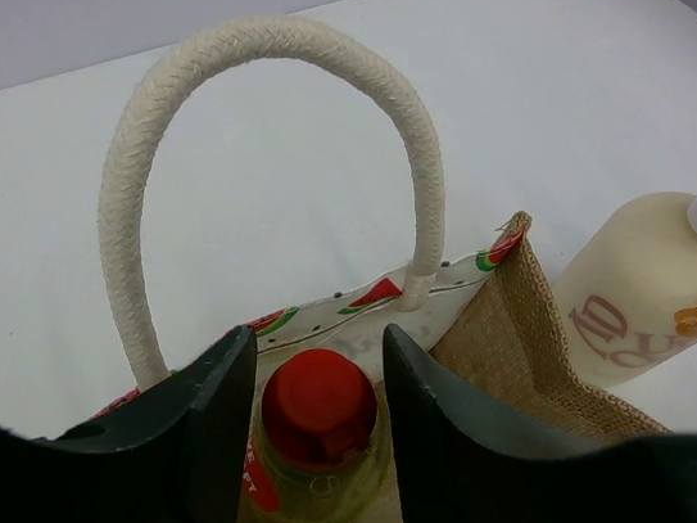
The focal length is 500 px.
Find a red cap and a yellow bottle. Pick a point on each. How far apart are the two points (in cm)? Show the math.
Red cap: at (318, 397), depth ≈ 11.9 cm
Yellow bottle: at (318, 458), depth ≈ 12.0 cm
Difference across the image ≈ 1.5 cm
Depth difference = 12.0 - 11.9 = 0.1 cm
Total distance = √(difference across the image² + depth difference²) = √(1.5² + 0.1²) = 1.5 cm
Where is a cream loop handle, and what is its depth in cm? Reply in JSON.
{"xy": [216, 50], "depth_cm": 10.7}
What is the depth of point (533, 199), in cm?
40.7
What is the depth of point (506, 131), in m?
0.446
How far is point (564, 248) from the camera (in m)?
0.383
